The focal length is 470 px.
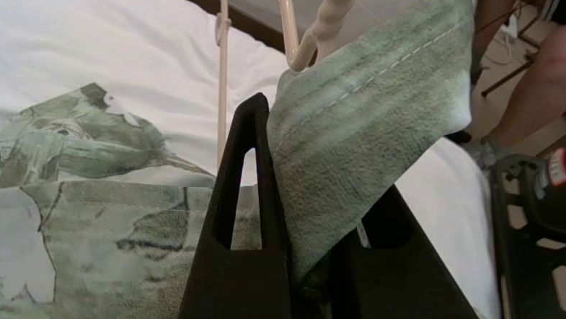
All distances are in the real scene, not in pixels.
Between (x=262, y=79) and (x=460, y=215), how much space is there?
0.852 ft

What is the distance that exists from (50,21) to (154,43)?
0.10 meters

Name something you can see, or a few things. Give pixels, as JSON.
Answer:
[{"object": "shirt", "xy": [74, 224]}]

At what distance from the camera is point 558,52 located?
45.46 inches

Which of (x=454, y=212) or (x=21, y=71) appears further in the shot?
(x=454, y=212)

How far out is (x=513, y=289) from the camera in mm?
476

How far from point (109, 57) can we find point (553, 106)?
1149mm

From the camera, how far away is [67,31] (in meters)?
0.44

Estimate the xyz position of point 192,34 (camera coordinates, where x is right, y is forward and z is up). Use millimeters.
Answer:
(-103, 509, 141)

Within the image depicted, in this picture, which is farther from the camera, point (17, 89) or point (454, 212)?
point (454, 212)

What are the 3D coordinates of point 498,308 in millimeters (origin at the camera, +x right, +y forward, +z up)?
(208, 479, -143)

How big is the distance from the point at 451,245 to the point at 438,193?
6.1 centimetres

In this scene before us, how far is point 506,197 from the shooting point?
1.821 feet

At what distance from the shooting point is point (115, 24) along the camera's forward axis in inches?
18.37

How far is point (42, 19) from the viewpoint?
43.1 cm

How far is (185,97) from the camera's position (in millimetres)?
456

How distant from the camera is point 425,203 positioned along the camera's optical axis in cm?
50.1
